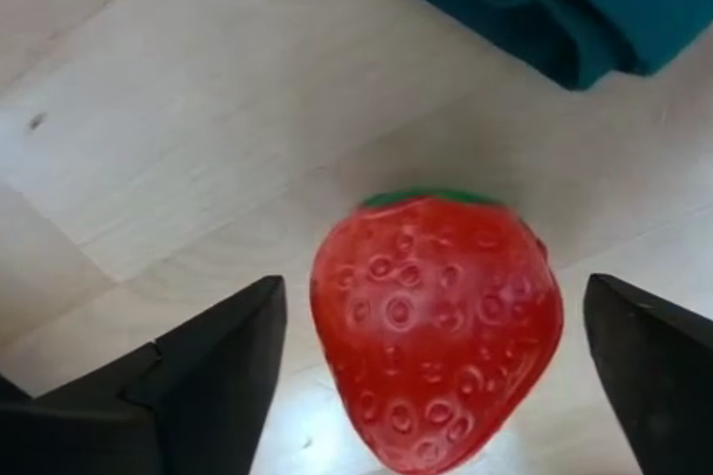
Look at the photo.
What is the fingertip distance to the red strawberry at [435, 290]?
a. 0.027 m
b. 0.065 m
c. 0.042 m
a.

